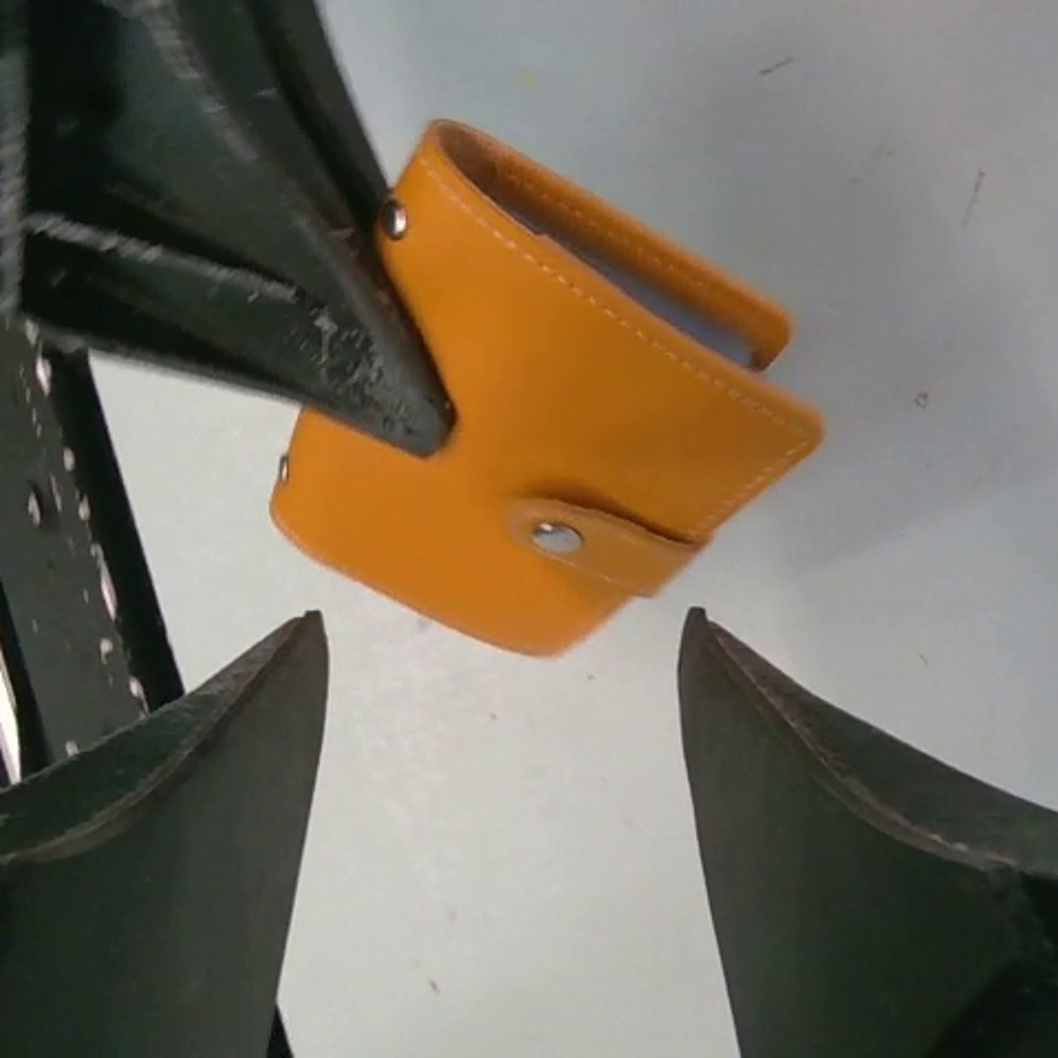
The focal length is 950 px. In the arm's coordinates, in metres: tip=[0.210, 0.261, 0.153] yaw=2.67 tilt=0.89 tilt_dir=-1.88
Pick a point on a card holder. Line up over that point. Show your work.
Card holder: pixel (602, 347)
Going straight down, the gripper lands at: (555, 602)
Gap right in the picture ~ 0.014 m
Gap up in the picture ~ 0.047 m
Picture right, in the arm's axes = (cos(yaw), sin(yaw)) = (cos(2.67), sin(2.67)) = (-0.891, 0.454)
Picture up, in the arm's axes = (-sin(yaw), cos(yaw)) = (-0.454, -0.891)
Move = gap right * picture right + gap up * picture up = 0.014 * (-0.891, 0.454) + 0.047 * (-0.454, -0.891) = (-0.034, -0.036) m
Target = tip + move = (0.210, 0.261) + (-0.034, -0.036) = (0.176, 0.225) m
Distance to move = sqrt((-0.034)**2 + (-0.036)**2) = 0.050 m
Lined up before moving (within 0.02 m)? 0.050 >= 0.02, so no
